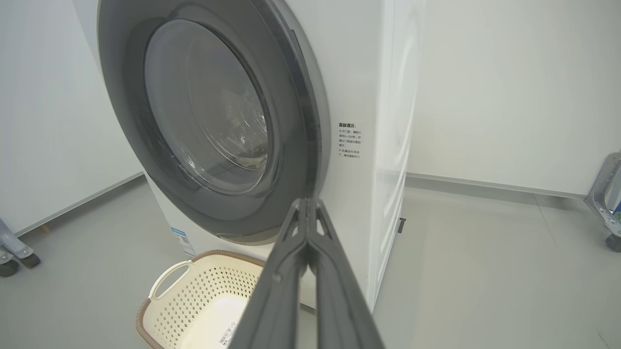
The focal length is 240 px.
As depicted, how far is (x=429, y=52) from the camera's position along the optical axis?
73.3 centimetres

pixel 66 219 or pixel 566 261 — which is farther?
pixel 66 219

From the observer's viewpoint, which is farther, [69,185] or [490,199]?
[69,185]

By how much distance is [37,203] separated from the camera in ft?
3.024

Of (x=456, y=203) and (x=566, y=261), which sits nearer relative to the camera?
(x=566, y=261)

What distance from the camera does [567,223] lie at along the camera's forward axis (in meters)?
0.729

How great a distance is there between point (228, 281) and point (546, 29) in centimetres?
106.2

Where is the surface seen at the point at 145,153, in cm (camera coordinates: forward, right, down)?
(50.3, -34.3, -4.1)

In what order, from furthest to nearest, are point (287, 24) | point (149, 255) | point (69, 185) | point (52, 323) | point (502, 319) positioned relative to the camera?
point (69, 185), point (149, 255), point (52, 323), point (502, 319), point (287, 24)

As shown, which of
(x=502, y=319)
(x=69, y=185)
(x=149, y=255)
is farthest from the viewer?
(x=69, y=185)

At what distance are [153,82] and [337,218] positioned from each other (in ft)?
1.380

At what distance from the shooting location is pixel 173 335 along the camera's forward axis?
0.511m

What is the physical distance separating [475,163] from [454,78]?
30.7 centimetres

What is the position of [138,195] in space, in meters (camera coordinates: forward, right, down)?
(1.162, -0.826, 0.107)

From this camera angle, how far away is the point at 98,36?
15.82 inches

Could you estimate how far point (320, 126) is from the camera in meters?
0.283

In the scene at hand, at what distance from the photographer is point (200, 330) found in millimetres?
545

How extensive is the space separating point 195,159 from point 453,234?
760 mm

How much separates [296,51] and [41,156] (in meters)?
1.243

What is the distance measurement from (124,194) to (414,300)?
52.91 inches

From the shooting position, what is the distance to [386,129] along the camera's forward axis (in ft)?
1.035

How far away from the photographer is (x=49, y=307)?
0.640 metres

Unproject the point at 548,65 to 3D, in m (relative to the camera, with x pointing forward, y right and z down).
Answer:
(0.636, 0.671, -0.300)
